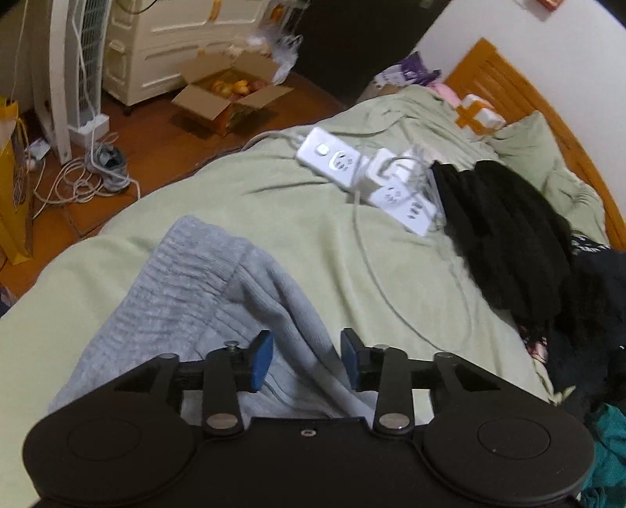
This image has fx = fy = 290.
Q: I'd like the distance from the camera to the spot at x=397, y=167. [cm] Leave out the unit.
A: 40.0
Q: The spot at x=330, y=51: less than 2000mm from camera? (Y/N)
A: Y
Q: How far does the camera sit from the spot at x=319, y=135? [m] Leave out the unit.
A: 0.373
